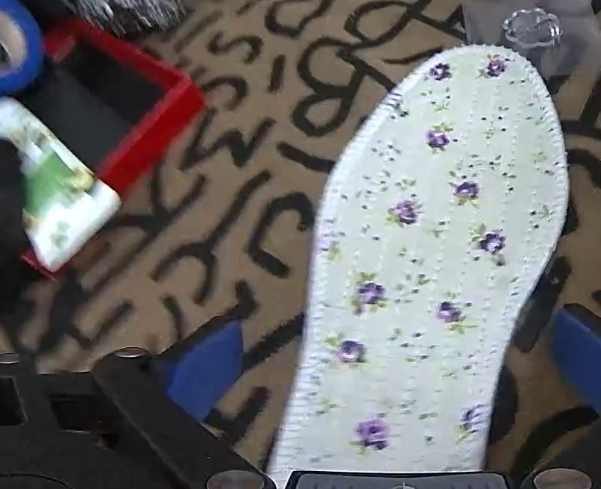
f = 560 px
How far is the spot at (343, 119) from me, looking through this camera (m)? 0.204 m
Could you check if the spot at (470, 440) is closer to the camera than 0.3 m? yes
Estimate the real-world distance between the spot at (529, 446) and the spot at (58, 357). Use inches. 6.5 in
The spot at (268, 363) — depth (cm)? 16.6 cm
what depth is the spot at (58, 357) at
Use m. 0.197 m
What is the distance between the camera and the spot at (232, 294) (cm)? 18.5 cm
